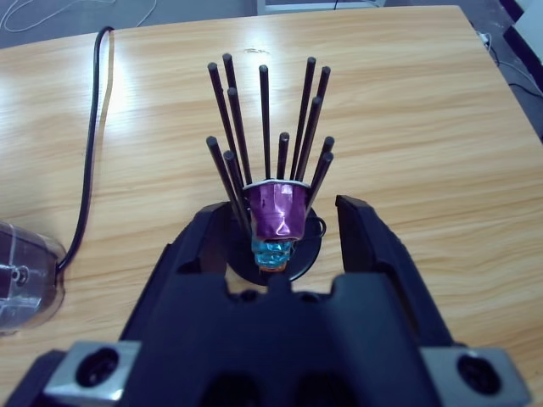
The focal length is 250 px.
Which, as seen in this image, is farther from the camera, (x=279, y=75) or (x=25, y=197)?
(x=279, y=75)

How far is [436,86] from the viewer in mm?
363

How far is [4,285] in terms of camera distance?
0.191m

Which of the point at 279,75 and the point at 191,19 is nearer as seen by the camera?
the point at 279,75

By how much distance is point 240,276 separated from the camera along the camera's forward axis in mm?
266

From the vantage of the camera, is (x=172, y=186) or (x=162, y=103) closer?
(x=172, y=186)

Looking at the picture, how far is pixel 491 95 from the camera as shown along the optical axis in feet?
1.194

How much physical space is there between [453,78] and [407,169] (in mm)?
183

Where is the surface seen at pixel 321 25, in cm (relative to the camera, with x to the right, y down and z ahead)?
(6.9, -30.0, 39.6)

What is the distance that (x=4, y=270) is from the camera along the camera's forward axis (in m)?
0.192

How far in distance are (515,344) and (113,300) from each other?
0.417 m

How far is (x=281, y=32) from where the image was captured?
0.387 meters

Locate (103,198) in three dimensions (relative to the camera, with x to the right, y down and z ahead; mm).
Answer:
(-201, -19, 288)

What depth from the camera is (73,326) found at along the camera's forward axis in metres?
0.244

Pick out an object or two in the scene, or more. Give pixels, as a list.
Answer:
- blue capsule (271, 251)
- purple capsule (277, 213)

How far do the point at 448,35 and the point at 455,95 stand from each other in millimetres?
131

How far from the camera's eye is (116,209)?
0.285 m

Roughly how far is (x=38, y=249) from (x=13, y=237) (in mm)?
28
